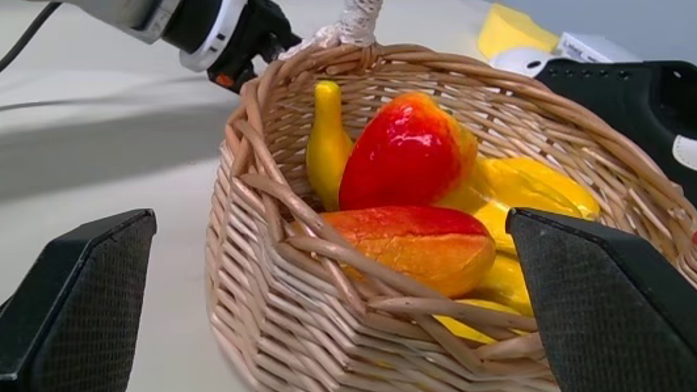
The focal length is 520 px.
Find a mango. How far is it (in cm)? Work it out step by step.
Pixel: (415, 243)
Edges: (360, 208), (488, 270)
Apparent size = √((488 - 360)² + (270 - 208)²) = 142 px
Actual size ≈ 6.1 cm
Distance = focal length · actual size / apparent size = 520 · 6.1 / 142 = 22.3 cm
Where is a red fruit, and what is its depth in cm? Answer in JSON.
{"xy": [402, 151], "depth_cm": 24.5}
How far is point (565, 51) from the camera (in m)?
0.666
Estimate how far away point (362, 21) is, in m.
0.262
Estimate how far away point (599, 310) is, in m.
0.074
